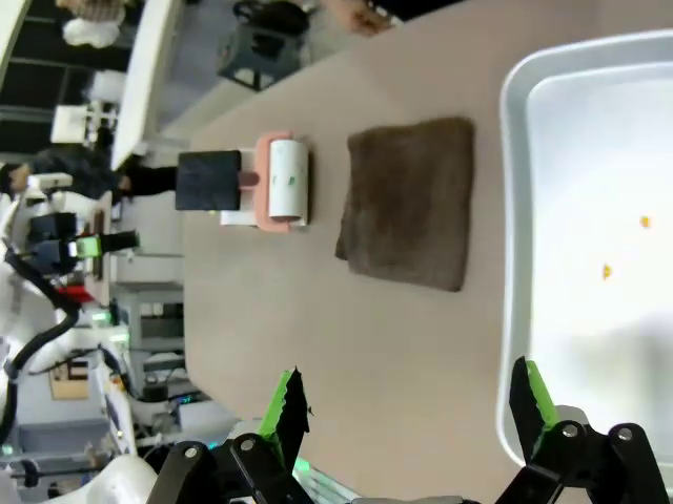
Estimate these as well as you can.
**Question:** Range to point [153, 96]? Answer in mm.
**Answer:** About 1338 mm from the camera.

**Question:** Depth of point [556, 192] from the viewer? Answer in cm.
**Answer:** The depth is 27.5 cm.

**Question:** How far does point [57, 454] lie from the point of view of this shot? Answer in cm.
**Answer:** The depth is 353.9 cm.

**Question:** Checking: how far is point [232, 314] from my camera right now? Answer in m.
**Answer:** About 0.669 m from the camera.

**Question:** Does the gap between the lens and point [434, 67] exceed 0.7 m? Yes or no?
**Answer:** no

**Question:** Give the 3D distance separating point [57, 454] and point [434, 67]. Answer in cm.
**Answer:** It comes to 546.4 cm.

